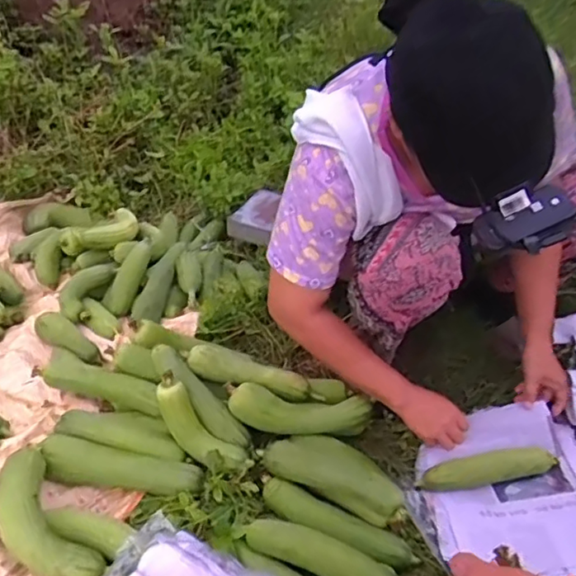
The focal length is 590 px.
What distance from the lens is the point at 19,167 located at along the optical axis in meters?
1.435

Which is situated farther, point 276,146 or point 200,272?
point 276,146

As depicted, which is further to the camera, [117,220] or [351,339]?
[117,220]

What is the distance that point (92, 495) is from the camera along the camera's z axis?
946 mm

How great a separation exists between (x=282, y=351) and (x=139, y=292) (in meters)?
0.331

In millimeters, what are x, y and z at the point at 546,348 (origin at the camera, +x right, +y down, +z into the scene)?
(435, 102, 990)

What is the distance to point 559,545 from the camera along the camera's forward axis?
2.848 feet

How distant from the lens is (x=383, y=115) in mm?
761

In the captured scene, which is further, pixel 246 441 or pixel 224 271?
pixel 224 271

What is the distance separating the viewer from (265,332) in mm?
1209

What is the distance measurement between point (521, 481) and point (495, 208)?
54.2 cm

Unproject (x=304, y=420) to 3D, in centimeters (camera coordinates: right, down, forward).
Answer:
(2.7, 22.6, 100.6)

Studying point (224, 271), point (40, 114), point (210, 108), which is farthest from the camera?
point (210, 108)

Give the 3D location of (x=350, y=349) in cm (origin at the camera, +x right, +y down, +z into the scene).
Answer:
(9.9, 9.7, 93.3)

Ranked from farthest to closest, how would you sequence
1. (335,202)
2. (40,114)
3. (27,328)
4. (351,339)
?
(40,114)
(27,328)
(351,339)
(335,202)

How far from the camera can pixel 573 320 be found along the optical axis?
113.7 centimetres

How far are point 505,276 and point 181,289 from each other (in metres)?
0.660

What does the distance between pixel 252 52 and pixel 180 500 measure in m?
1.423

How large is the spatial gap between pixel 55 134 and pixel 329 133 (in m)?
1.047

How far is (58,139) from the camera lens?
1.547m

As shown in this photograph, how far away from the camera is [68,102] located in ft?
5.616

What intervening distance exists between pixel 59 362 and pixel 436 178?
2.507ft

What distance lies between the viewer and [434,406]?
0.955m
